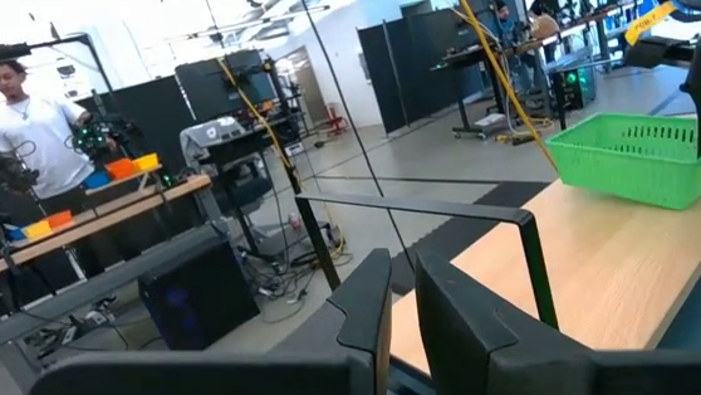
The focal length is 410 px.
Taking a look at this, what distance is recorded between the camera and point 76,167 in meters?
2.548

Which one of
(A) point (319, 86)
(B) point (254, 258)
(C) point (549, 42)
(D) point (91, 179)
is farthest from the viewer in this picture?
(A) point (319, 86)

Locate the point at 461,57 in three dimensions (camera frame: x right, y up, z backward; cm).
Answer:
(134.7, 169.6, -486.8)

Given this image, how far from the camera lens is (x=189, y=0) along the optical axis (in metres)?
4.501

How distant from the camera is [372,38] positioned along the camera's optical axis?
544.5 centimetres

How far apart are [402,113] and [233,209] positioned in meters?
3.307

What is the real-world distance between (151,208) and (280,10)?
3604 millimetres

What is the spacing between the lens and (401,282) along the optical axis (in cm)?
229.7

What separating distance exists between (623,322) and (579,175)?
0.708ft

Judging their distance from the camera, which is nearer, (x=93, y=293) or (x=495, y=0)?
(x=93, y=293)

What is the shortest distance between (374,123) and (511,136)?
7.058 feet

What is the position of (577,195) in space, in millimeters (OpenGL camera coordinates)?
(266, 2, -466)

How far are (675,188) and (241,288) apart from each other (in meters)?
2.378

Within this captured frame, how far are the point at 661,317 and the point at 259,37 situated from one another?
211.62 inches

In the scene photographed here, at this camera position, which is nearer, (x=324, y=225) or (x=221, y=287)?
(x=221, y=287)

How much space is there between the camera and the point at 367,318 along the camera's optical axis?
0.219 feet

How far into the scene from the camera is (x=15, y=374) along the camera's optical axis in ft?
7.066

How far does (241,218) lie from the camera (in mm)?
3163

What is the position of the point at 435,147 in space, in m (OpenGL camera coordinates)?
(1.038, 0.607, -4.950)

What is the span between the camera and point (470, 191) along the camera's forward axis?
10.639ft

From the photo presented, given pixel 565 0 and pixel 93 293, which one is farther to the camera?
pixel 565 0

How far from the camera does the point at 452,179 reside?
364.5cm

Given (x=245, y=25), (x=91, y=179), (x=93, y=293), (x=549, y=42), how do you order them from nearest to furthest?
(x=93, y=293), (x=91, y=179), (x=549, y=42), (x=245, y=25)
